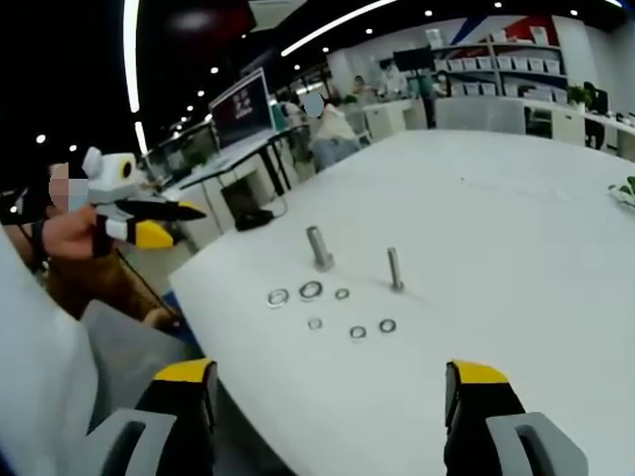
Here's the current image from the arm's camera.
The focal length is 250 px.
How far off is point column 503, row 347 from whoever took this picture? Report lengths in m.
approximately 0.17 m
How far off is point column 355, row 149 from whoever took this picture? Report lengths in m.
approximately 2.33 m
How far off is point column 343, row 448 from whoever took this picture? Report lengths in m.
approximately 0.15 m
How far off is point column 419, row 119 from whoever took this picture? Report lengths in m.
approximately 3.31 m
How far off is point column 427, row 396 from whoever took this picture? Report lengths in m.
approximately 0.17 m
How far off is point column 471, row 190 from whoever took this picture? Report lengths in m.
approximately 0.43 m
